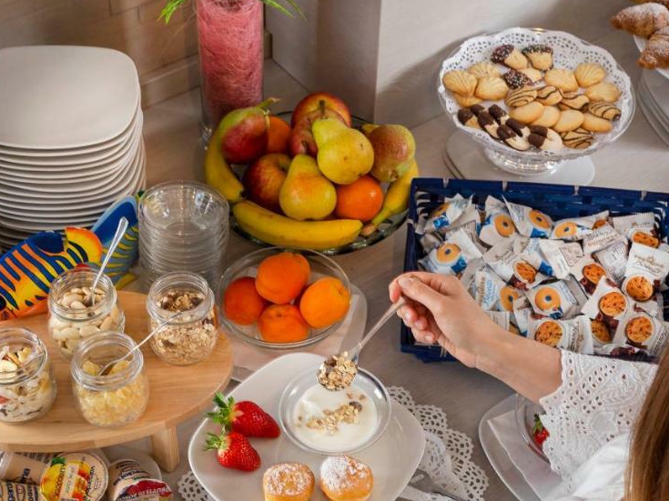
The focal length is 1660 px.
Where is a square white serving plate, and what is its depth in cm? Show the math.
Location: (282, 449)
Edges: (187, 454), (409, 477)
Apparent span = √((409 − 187)² + (477 − 454)²) = 223 px
Actual span ≈ 24.4 cm
Depth = focal length × actual span ÷ apparent span = 1660 × 24.4 ÷ 223 = 181.6 cm
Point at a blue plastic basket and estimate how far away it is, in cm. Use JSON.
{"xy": [551, 206], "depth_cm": 219.0}
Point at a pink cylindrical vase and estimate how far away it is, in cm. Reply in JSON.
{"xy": [228, 55], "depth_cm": 211.5}
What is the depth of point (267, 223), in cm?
207.4
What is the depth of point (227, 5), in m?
2.043
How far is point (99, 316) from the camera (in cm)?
181.1
